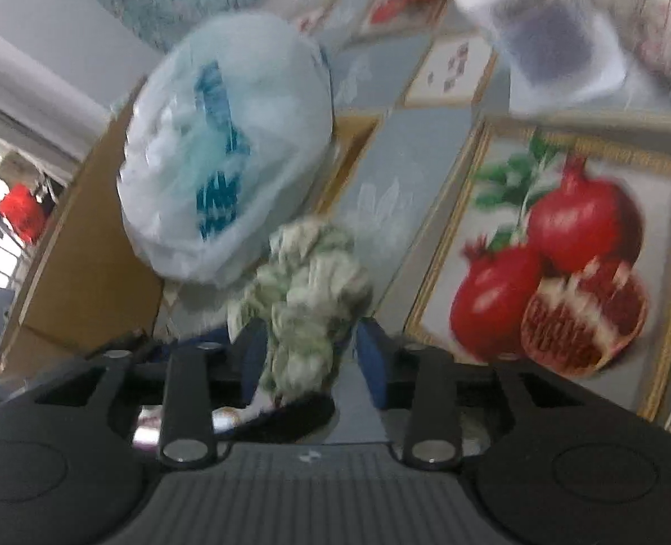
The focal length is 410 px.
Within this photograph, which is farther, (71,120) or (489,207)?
(71,120)

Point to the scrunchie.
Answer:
[304, 301]

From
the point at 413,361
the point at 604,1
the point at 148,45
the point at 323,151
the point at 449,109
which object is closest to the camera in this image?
the point at 413,361

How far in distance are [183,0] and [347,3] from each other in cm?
161.0

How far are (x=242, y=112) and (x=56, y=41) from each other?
5.650 ft

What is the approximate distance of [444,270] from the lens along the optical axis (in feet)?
0.562

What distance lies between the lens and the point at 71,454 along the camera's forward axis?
0.051 meters

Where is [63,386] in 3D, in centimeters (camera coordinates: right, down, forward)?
(-5.7, 2.6, 7.4)

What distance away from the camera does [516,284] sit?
0.142 meters

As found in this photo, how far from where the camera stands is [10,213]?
1.704 meters

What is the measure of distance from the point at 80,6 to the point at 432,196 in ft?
6.758

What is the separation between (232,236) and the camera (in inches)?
9.98

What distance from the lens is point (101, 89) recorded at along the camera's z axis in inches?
55.61

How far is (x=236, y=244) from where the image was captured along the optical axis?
255mm

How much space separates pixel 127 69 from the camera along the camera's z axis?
5.091 feet

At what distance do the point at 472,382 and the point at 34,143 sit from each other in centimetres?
190.2

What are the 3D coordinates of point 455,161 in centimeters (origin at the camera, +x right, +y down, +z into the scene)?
(5.8, -5.2, 19.2)

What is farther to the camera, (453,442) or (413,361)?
(413,361)
